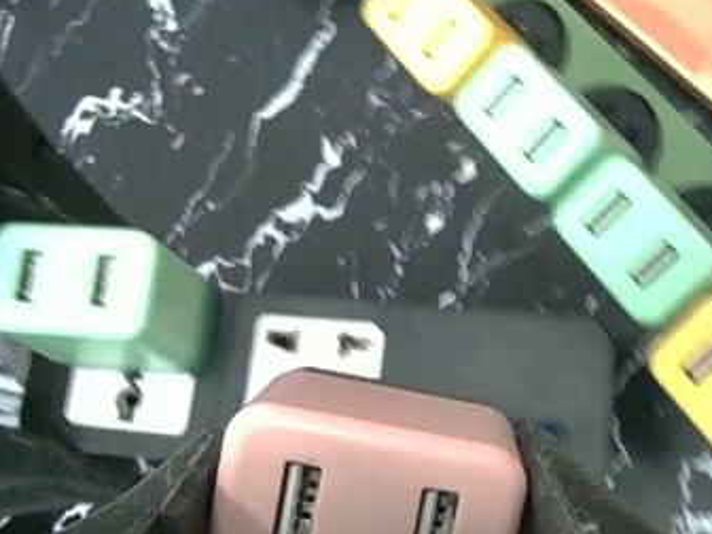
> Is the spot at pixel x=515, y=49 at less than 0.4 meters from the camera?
yes
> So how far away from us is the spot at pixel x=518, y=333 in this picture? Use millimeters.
About 234 millimeters.
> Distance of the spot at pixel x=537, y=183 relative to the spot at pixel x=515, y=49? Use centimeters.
My estimate is 3.7 centimeters.
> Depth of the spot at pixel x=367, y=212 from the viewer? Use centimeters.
Roughly 35.9 centimeters from the viewpoint.
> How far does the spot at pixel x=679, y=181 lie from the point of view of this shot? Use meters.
I'd say 0.264 meters.
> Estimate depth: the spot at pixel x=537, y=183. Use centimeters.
I'd estimate 23.6 centimeters.
